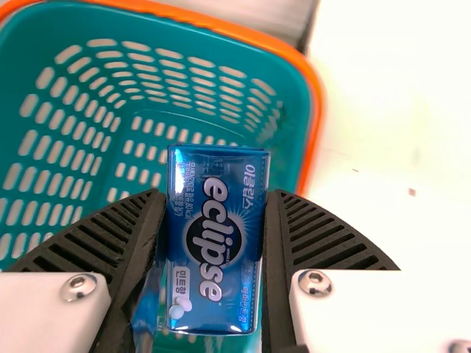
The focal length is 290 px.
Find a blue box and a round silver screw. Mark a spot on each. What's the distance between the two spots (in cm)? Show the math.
Blue box: at (218, 184), depth ≈ 10.8 cm
Round silver screw: at (313, 281), depth ≈ 6.8 cm
Difference in the image plane ≈ 3.3 cm
Depth difference = 10.8 − 6.8 = 4.0 cm
Distance = √(difference in the image plane² + depth difference²) = √(3.3² + 4.0²) = 5.2 cm
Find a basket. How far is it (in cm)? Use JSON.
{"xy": [108, 82], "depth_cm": 33.8}
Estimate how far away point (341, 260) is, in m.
0.08
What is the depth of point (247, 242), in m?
0.11
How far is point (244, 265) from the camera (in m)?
0.11
